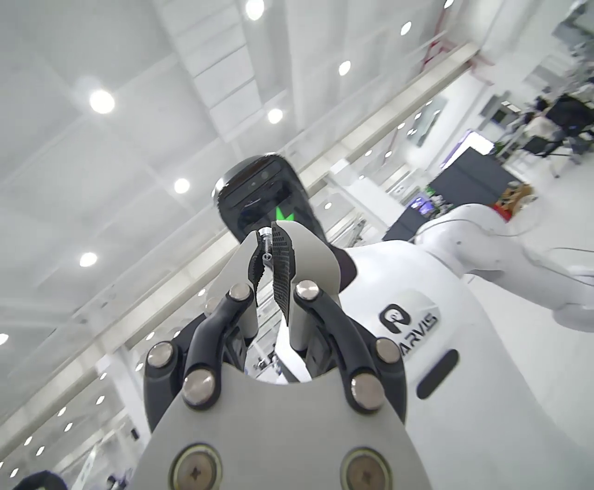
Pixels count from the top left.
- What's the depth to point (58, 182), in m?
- approximately 2.523m
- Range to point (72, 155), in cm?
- approximately 243.8cm
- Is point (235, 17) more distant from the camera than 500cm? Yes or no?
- no
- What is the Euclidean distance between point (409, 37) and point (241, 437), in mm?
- approximately 6486mm
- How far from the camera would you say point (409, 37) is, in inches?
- approximately 166.6in
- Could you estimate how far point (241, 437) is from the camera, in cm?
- approximately 4.9cm
